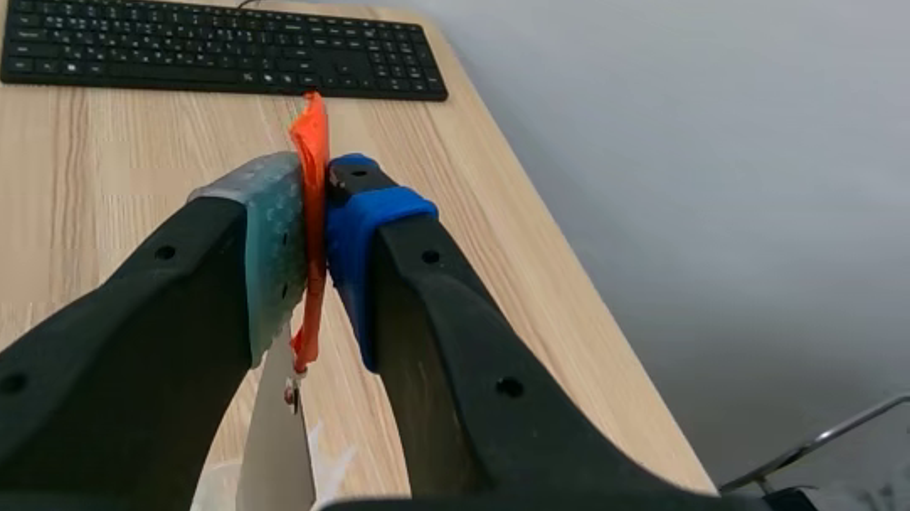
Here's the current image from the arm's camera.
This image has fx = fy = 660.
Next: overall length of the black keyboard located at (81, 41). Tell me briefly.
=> The overall length of the black keyboard located at (81, 41) works out to 40.5 cm.
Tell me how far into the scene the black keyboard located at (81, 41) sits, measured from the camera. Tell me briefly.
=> The black keyboard located at (81, 41) has a depth from the camera of 57.3 cm.
